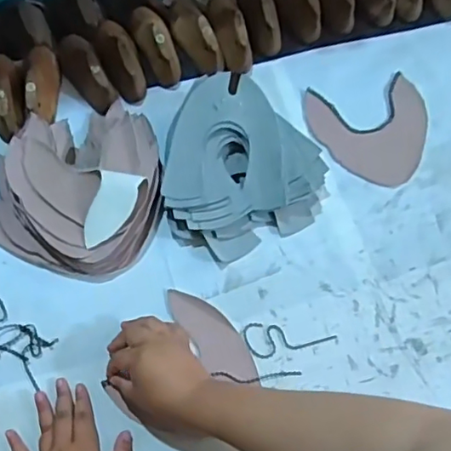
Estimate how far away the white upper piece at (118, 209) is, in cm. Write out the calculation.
Edges: (113, 171), (91, 249)
Real size ≈ 9.6 cm
Size in the image = √((113 - 91)² + (249 - 171)²) = 81 px
Focal length ≈ 550 px
Distance from the camera = focal length · real size / size in the image = 550 · 9.6 / 81 = 65.2 cm
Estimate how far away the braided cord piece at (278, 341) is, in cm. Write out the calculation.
Edges: (242, 329), (336, 343)
Real size ≈ 11.5 cm
Size in the image = √((336 - 242)² + (343 - 329)²) = 95 px
Distance from the camera = focal length · real size / size in the image = 550 · 11.5 / 95 = 66.6 cm
